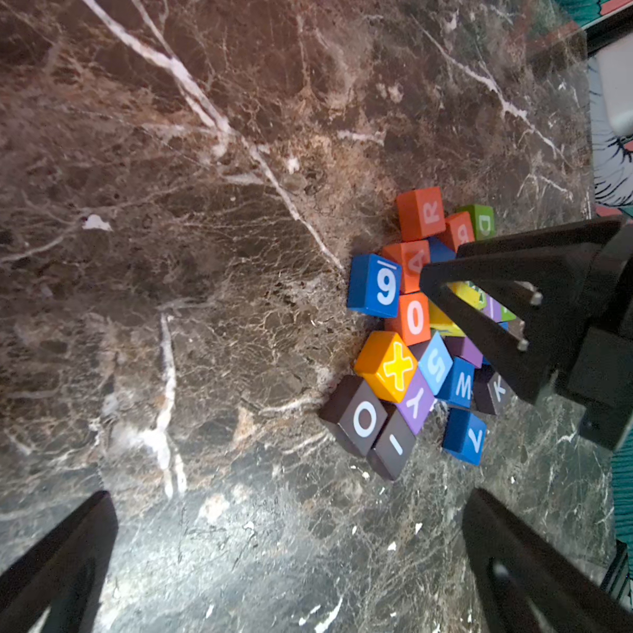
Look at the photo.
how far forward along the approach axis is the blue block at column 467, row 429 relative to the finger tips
13.1 cm or so.

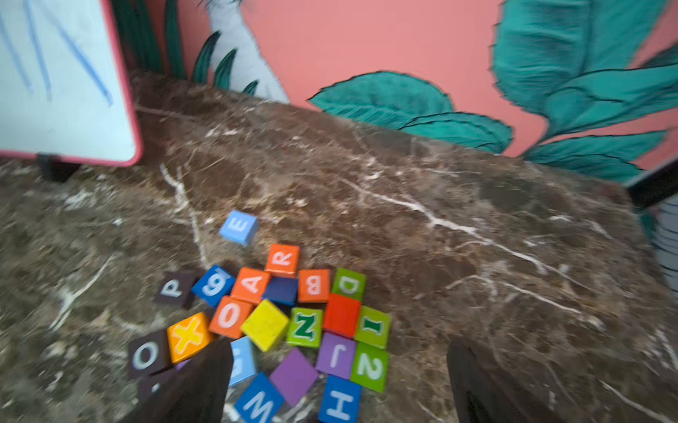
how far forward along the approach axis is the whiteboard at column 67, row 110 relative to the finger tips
22.2 cm or so.

